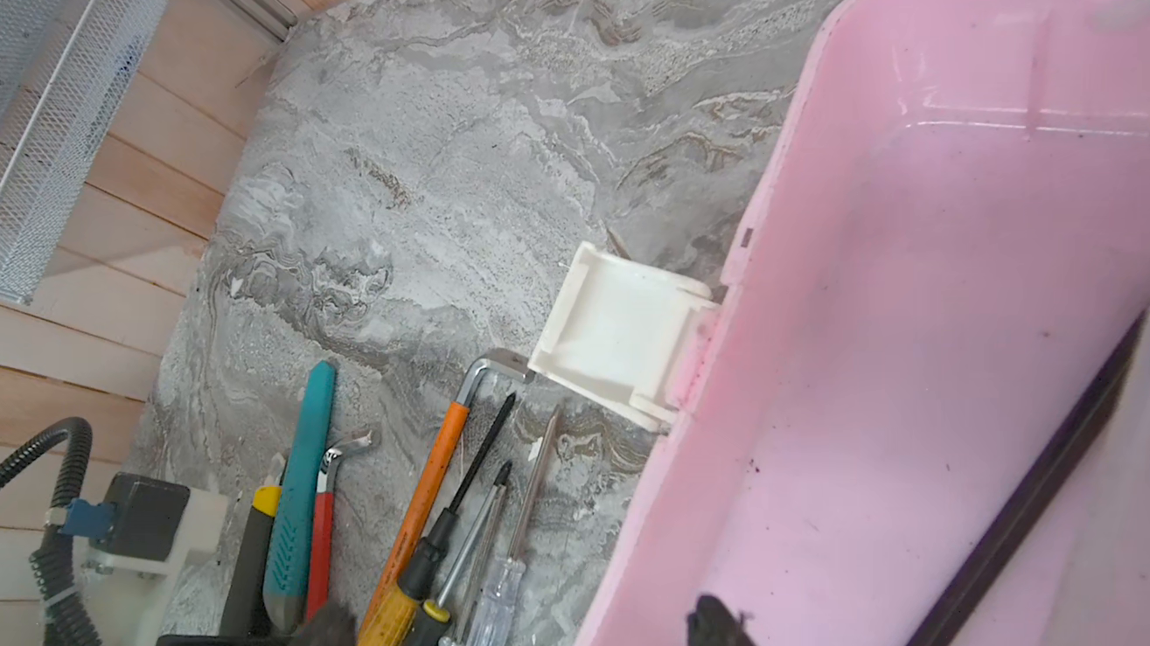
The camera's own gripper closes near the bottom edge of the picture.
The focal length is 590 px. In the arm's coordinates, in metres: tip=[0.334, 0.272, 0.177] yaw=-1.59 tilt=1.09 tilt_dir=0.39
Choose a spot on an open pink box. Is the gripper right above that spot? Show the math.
Open pink box: at (891, 329)
Where the gripper would land: (776, 628)
Offset right in the picture ≈ 0.060 m
Offset up in the picture ≈ 0.091 m
Picture right, in the arm's axes = (cos(yaw), sin(yaw)) = (cos(-1.59), sin(-1.59)) = (-0.019, -1.000)
Picture up, in the arm's axes = (-sin(yaw), cos(yaw)) = (1.000, -0.019)
Move = offset right × picture right + offset up × picture up = 0.060 × (-0.019, -1.000) + 0.091 × (1.000, -0.019) = (0.090, -0.062) m
Target = tip + move = (0.334, 0.272) + (0.090, -0.062) = (0.424, 0.210) m
Length of the move = √(0.090² + (-0.062)²) = 0.109 m
Lined up (within 0.02 m)? 0.109 ≥ 0.02, so no
